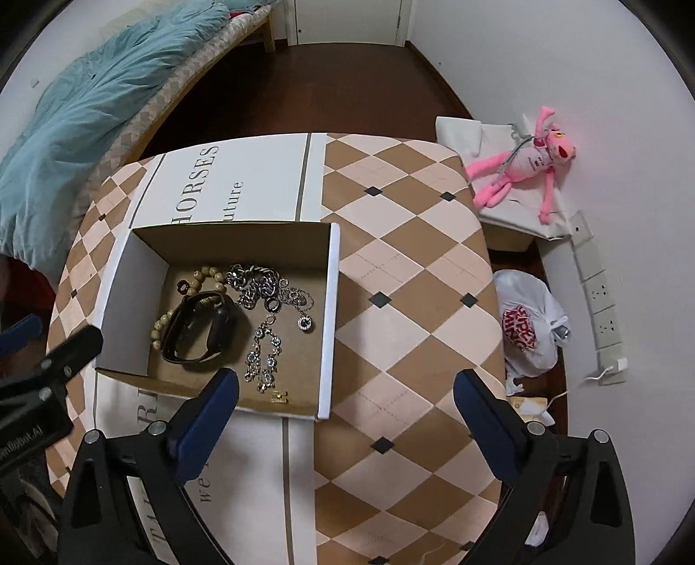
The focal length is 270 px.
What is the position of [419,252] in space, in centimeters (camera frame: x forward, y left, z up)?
(24.2, -6.9, 4.1)

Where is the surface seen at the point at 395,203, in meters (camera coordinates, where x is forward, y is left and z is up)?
(0.262, -0.052, 0.095)

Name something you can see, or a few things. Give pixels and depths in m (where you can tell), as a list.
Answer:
- pink plush toy (530, 161): 0.519 m
- plastic bag (528, 322): 0.477 m
- wooden bead bracelet (204, 276)
- power strip (600, 300)
- open cardboard box (329, 320): 0.145 m
- table (413, 261): 0.239 m

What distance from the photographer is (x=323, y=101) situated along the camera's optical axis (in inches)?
40.65

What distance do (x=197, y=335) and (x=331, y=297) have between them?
0.454 ft

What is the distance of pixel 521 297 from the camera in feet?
1.862

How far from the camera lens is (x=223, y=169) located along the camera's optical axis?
27.7 cm

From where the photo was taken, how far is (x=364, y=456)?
0.181 m

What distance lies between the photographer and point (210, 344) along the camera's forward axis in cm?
17.7

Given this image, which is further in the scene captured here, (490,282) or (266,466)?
(490,282)

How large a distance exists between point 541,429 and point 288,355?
0.181m

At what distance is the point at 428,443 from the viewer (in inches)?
7.26

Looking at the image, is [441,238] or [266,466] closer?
[266,466]

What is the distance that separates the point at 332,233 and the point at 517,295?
606mm

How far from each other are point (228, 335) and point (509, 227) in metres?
0.669

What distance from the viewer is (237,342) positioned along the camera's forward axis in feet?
0.681

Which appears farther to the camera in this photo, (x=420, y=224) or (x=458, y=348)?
(x=420, y=224)

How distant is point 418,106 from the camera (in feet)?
3.450
